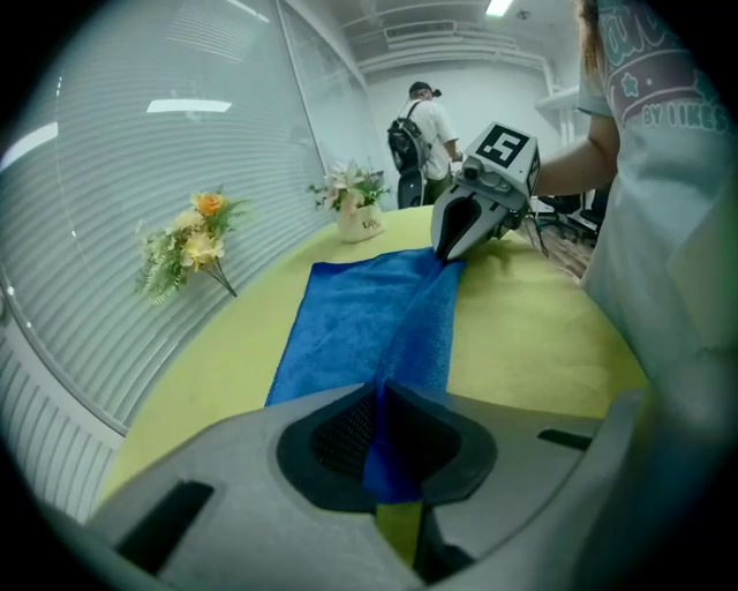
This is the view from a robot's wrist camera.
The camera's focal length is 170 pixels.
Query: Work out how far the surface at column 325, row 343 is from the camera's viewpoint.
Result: About 160 mm from the camera.
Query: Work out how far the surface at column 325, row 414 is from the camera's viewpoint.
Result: About 66 mm from the camera.
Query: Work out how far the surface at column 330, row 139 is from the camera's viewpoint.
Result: About 798 mm from the camera.
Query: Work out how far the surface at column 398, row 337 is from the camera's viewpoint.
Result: About 141 mm from the camera.
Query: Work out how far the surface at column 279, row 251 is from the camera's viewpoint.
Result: About 501 mm from the camera.
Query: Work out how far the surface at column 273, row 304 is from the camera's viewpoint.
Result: About 264 mm from the camera.
